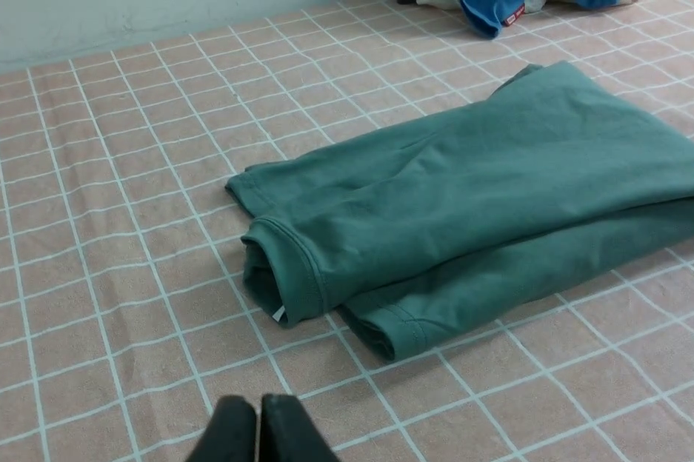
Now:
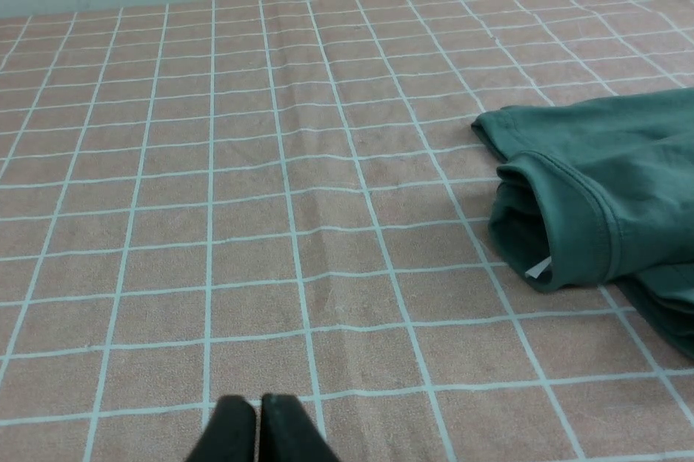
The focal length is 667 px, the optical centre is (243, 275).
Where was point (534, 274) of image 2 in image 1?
[277, 318]
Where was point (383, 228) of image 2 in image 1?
[168, 295]
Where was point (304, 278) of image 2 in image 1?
[113, 354]
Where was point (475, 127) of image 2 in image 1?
[227, 189]
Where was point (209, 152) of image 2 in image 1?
[11, 246]
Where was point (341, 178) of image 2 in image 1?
[129, 255]
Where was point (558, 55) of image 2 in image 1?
[286, 105]
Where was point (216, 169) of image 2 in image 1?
[21, 263]
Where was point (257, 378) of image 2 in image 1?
[88, 450]
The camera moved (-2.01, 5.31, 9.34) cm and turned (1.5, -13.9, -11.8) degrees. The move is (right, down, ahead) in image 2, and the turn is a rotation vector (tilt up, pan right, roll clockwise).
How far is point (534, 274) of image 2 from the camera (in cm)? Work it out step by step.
Same point in image 1: (277, 318)
Lens distortion: small
Without the rotation = (277, 318) rotated by (-1.5, 13.9, 11.8) degrees = (432, 361)
Disparity in x = 432 - 534 = -102 px
Pixels from centre = 432 - 243 = 189 px
Depth = (focal length × move right - pixels from centre × move ahead) / disparity = (667 × (-2.01) - 189 × 9.34) / (-102) = (-1340.67 - 1765.26) / (-102) = -3105.93 / (-102) = 30.5 cm
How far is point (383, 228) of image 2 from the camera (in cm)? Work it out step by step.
Same point in image 1: (168, 295)
Lens distortion: small
Without the rotation = (168, 295) rotated by (-1.5, 13.9, 11.8) degrees = (325, 313)
Disparity in y = 313 - 228 = 85 px
Pixels from centre = 313 - 275 = 38 px
Depth = (focal length × move down - pixels from centre × move ahead) / disparity = (667 × 5.31 - 38 × 9.34) / 85 = (3541.77 - 354.92) / 85 = 3186.85 / 85 = 37.5 cm
